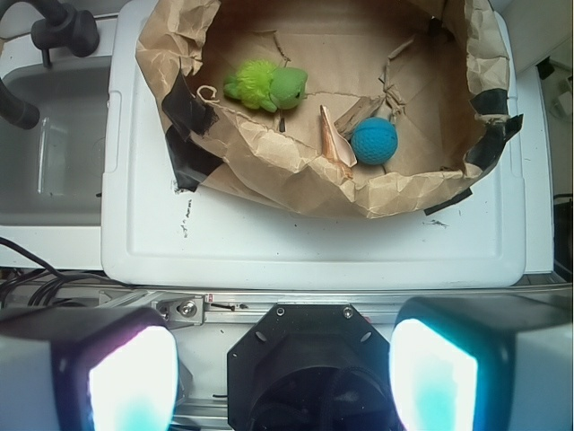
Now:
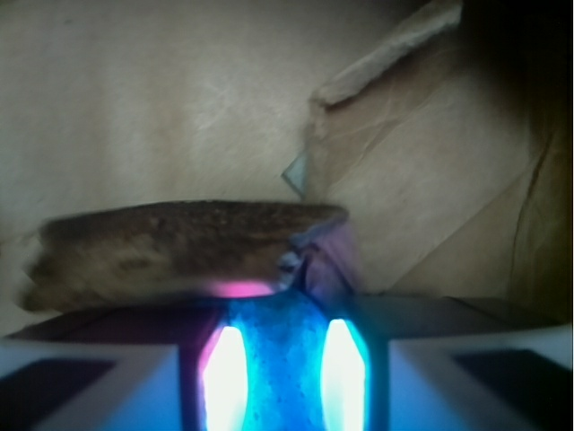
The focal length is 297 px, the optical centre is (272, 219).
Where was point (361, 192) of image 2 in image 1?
[397, 81]
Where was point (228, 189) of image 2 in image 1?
[366, 81]
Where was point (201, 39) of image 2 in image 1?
[358, 48]
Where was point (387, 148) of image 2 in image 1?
[403, 71]
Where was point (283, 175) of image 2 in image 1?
[378, 78]
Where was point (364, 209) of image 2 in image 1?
[398, 84]
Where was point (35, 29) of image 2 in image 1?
[316, 45]
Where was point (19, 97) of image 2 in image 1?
[314, 61]
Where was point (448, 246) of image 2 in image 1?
[420, 92]
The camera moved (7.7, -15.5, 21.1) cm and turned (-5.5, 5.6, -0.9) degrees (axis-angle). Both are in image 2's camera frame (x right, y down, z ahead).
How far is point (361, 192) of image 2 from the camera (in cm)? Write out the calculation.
Match in image 1: (397, 81)
Lens distortion: small
Without the rotation = (397, 81) rotated by (5.5, -5.6, 0.9) degrees = (372, 52)
Shift in y = 52 - 192 = -140 px
Pixels from centre = 52 - 219 = -167 px
Depth = (focal length * move down - pixels from centre * move ahead) / shift = (297 * (-15.5) - (-167) * 21.1) / (-140) = (-4603.5 - (-3523.7)) / (-140) = -1079.8 / (-140) = 7.7 cm
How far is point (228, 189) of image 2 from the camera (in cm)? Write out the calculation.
Match in image 1: (366, 81)
Lens distortion: small
Without the rotation = (366, 81) rotated by (5.5, -5.6, 0.9) degrees = (341, 50)
Shift in y = 50 - 189 = -139 px
Pixels from centre = 50 - 219 = -169 px
Depth = (focal length * move down - pixels from centre * move ahead) / shift = (297 * (-15.5) - (-169) * 21.1) / (-139) = (-4603.5 - (-3565.9)) / (-139) = -1037.6 / (-139) = 7.5 cm
